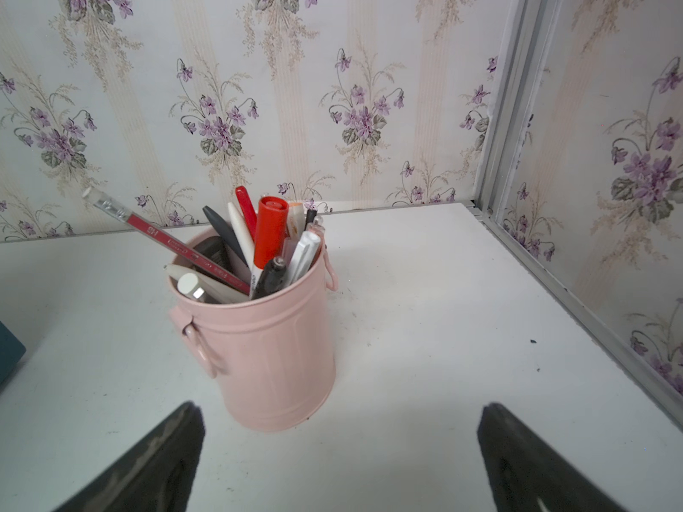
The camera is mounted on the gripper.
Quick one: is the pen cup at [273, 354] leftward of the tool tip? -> yes
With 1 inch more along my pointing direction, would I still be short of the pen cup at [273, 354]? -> yes
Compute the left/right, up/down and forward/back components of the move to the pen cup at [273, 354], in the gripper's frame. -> left by 3.6 cm / down by 3.4 cm / forward by 6.2 cm
